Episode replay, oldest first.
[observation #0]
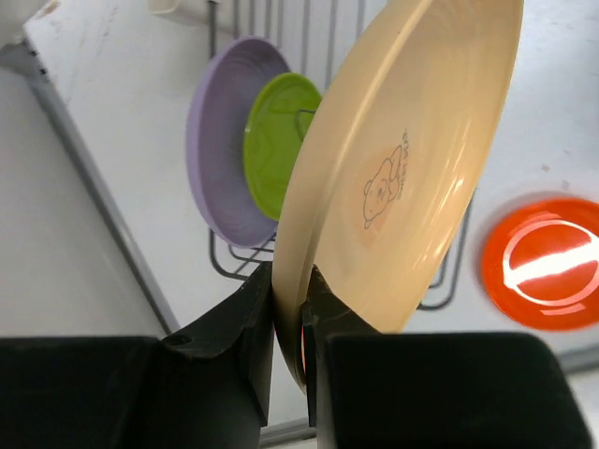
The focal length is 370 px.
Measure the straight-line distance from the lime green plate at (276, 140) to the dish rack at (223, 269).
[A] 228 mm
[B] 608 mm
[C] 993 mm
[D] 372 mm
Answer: A
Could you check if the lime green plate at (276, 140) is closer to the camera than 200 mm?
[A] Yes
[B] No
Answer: B
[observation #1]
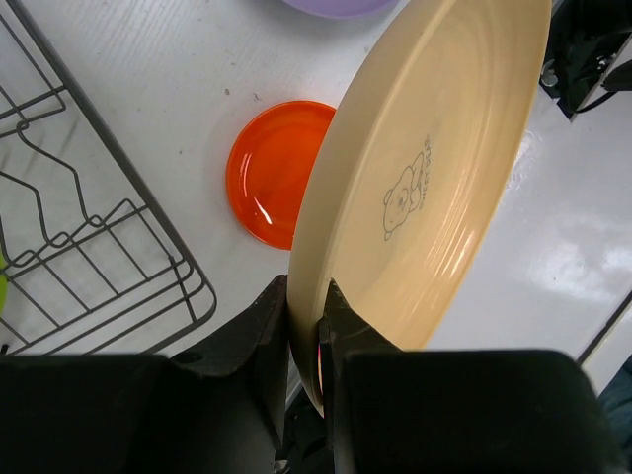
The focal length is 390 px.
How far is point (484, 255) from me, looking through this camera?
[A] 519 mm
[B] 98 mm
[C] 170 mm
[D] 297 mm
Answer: A
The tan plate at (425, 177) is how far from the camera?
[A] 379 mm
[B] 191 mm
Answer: B
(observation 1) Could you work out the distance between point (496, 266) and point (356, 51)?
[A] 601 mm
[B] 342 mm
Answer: B
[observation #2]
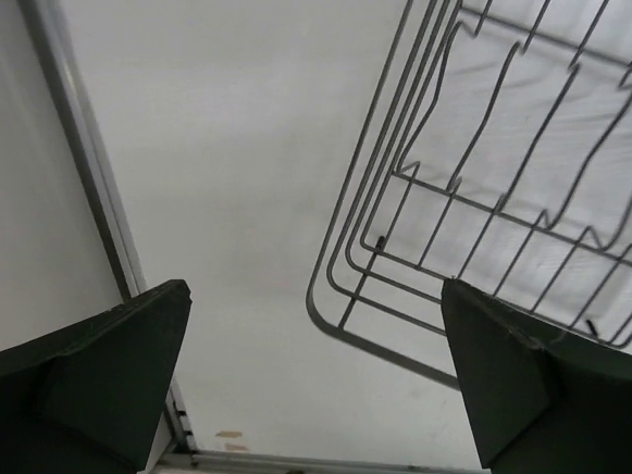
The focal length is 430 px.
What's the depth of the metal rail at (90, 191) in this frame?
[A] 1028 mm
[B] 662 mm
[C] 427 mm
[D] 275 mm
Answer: C
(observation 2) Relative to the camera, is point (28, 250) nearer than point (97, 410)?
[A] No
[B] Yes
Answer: A
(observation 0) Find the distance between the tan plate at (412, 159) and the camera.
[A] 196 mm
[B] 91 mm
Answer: A
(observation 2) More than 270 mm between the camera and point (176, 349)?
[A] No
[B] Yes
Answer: A
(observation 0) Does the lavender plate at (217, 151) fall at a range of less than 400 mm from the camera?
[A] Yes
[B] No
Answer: A
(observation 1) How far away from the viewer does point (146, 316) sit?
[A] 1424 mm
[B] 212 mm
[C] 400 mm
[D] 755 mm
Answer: C
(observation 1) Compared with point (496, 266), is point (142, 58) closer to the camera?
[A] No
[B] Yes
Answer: B
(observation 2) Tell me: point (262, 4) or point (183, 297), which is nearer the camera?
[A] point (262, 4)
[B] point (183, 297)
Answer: B
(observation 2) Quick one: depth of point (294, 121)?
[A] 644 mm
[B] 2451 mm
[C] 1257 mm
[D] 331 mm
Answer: D
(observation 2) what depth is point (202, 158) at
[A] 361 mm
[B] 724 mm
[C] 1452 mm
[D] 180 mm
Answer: A
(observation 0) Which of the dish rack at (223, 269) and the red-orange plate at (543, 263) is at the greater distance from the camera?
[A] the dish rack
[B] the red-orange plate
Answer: A
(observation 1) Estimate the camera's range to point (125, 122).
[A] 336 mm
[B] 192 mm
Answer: A
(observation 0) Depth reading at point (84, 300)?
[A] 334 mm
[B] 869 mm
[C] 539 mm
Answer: C
